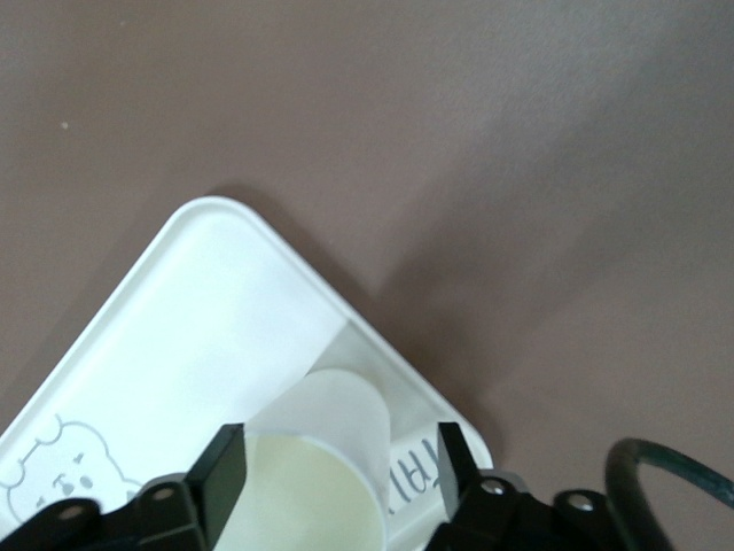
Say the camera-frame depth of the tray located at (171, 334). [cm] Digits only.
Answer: 25.1
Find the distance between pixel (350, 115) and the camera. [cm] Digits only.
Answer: 21.6
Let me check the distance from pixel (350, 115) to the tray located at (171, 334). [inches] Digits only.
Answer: 6.1
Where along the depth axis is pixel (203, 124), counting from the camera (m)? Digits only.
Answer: 0.230
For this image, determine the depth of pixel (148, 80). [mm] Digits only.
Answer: 231
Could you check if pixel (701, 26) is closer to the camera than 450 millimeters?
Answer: Yes.
